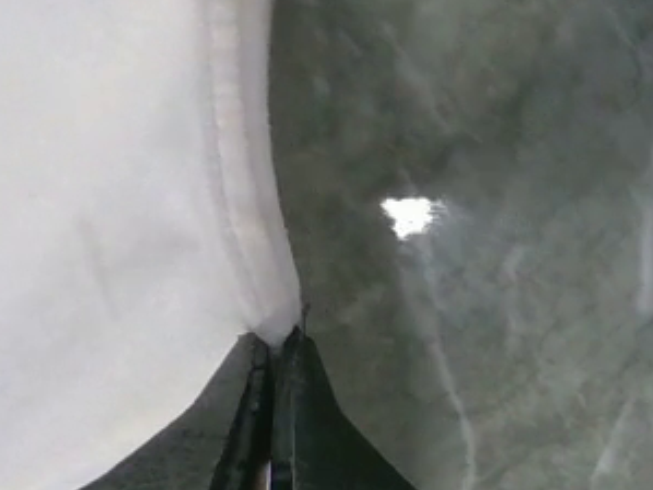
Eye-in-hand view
how far away is the point at <188, 27> from the camera in this shot
around 16.6 cm
Which sits in front relative to the camera, the point at <608, 486> or the point at <566, 84>?
the point at <566, 84>
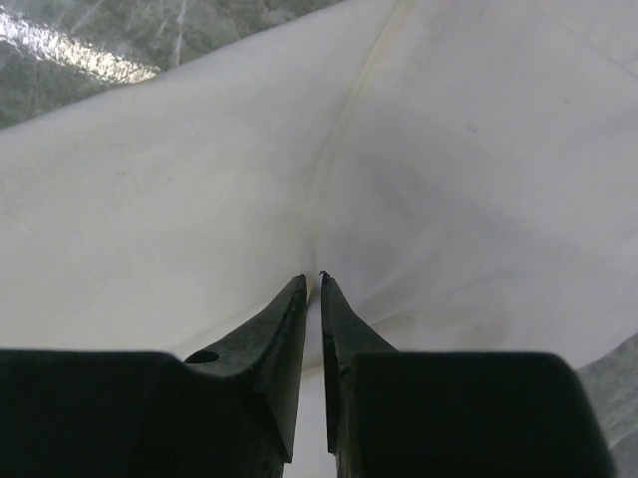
how far away is the point at <487, 17> from the camera in this shot
around 17.6 cm
Which sits in front relative to the camera, the point at <240, 180> or the point at <621, 290>?
the point at <240, 180>
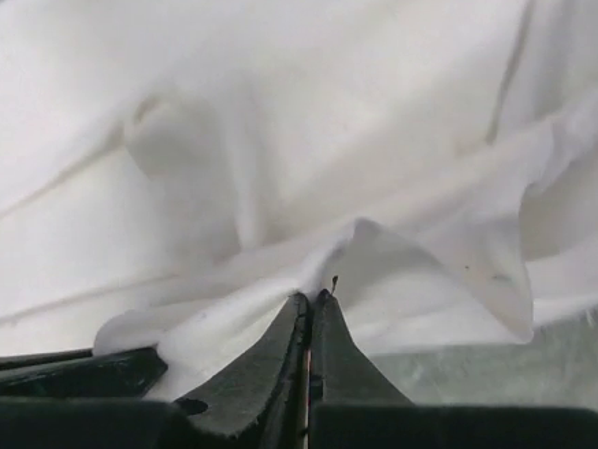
how far away is the point at <155, 227> from the camera in this shot
around 32.2 cm
Which sits in front relative to the camera, the point at <18, 319> or the point at <433, 130>?
the point at <433, 130>
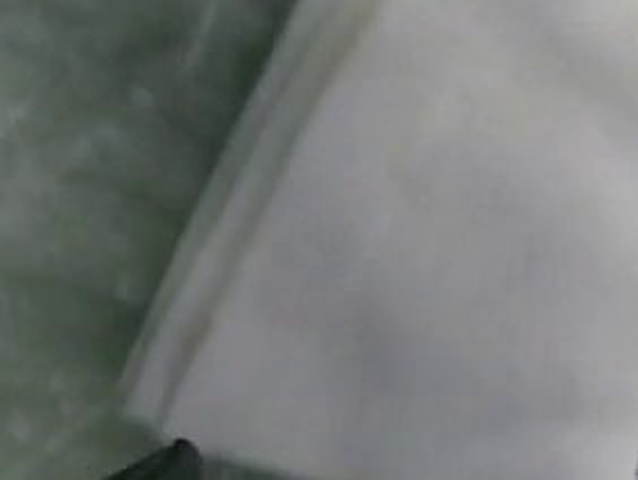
how far away is the point at <202, 148> from the camera in this shot
around 15.2 cm
